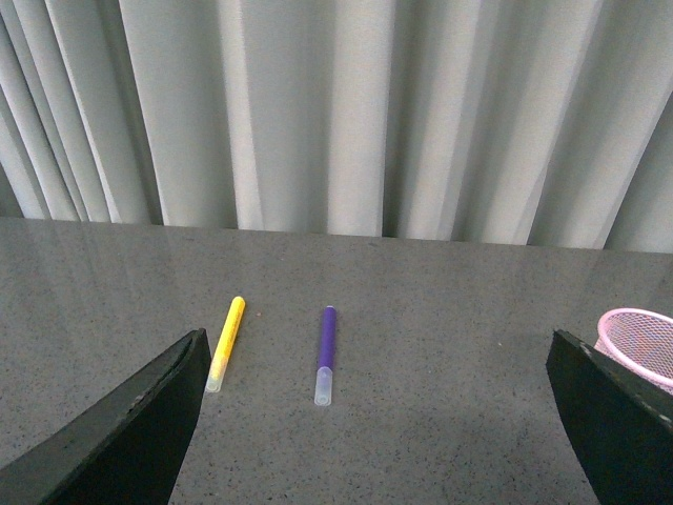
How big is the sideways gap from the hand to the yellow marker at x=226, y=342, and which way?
Should be 122 millimeters left.

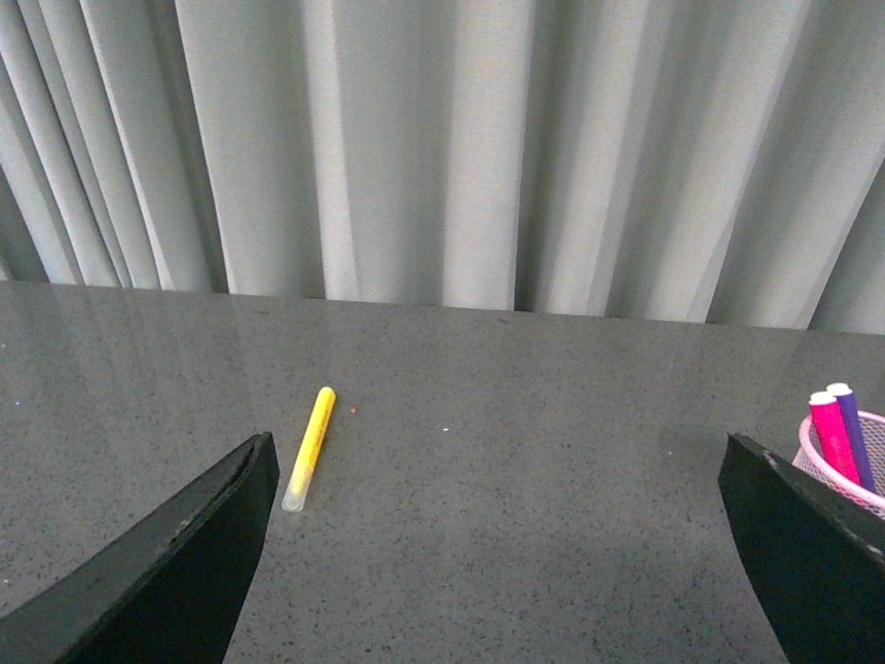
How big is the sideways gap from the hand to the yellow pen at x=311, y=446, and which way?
Should be 112 millimeters left.

